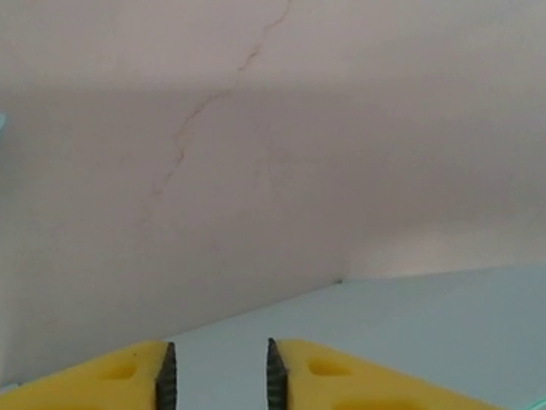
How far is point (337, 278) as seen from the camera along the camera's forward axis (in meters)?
0.271

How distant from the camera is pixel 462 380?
13.7cm

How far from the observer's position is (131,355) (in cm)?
8.5

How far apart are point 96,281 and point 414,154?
0.178m

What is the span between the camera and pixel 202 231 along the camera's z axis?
9.35 inches

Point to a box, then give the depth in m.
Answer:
(445, 323), 0.164 m

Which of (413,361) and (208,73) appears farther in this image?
(208,73)

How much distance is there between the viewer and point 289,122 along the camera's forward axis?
0.268 meters

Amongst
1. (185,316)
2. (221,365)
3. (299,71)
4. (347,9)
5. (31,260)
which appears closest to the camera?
(221,365)

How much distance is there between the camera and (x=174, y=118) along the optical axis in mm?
237

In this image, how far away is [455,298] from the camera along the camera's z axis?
177 mm

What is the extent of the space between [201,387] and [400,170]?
17.8cm

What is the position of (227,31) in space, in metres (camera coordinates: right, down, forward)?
(-0.021, -0.080, 0.256)

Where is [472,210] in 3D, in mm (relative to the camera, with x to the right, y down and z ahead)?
(108, 2, 324)

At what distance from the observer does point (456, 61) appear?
33.5 cm

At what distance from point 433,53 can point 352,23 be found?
57 mm

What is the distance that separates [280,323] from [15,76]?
0.134 metres

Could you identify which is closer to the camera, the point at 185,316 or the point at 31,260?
the point at 31,260
